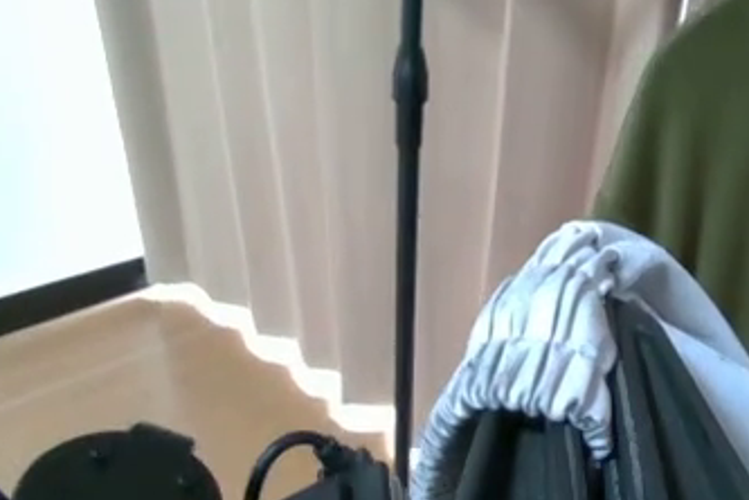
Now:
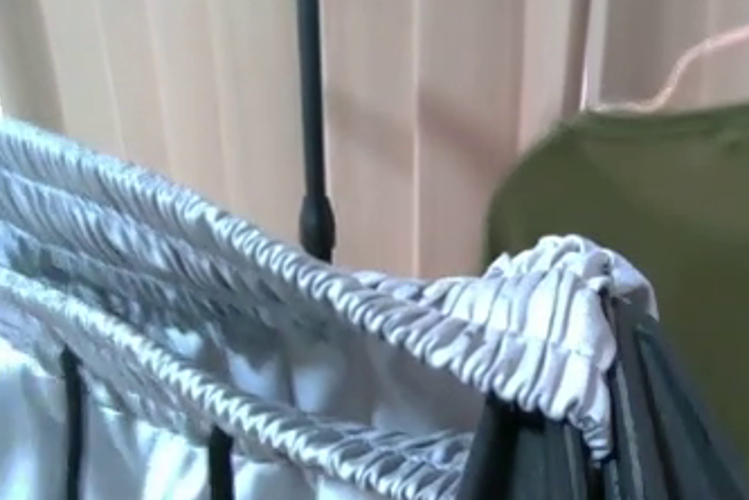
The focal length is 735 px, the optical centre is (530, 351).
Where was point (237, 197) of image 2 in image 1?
[318, 45]
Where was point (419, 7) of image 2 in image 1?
out of view
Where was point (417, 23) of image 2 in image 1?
out of view
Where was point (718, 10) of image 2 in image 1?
out of view
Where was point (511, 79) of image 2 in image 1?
out of view
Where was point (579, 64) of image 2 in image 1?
out of view
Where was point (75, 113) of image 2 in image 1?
out of view
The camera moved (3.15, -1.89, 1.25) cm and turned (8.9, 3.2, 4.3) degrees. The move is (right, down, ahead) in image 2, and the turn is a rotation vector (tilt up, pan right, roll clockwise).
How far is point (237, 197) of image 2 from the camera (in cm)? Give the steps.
Match in image 1: (318, 45)
Lens distortion: small
Without the rotation = (318, 45) rotated by (-8.9, -3.2, -4.3) degrees = (267, 185)
Shift in x = 267 − 237 = 30 px
Pixels from centre = 267 − 530 = -263 px
Depth = (focal length × move right − pixels from centre × move ahead) ÷ shift = (735 × 3.15 − (-263) × 1.25) ÷ 30 = (2315.25 − (-328.75)) ÷ 30 = 2644 ÷ 30 = 88.1 cm
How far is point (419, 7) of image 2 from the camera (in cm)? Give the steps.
Match in image 1: out of view, so can't triangulate
Depth by eye ≈ 67.7 cm
